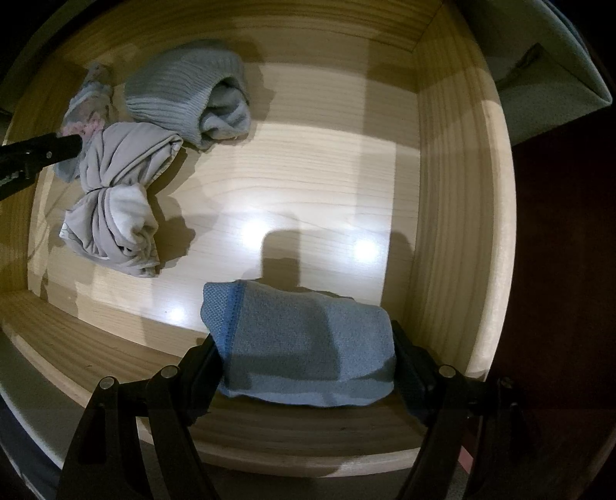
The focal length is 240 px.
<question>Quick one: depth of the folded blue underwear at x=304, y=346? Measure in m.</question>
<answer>0.084 m</answer>
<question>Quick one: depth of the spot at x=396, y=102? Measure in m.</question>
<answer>0.128 m</answer>
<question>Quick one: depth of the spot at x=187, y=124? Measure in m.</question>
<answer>0.097 m</answer>
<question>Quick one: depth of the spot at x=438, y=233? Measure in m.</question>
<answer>0.107 m</answer>
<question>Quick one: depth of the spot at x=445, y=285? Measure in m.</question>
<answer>0.098 m</answer>
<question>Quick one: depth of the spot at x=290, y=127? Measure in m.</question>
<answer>0.127 m</answer>
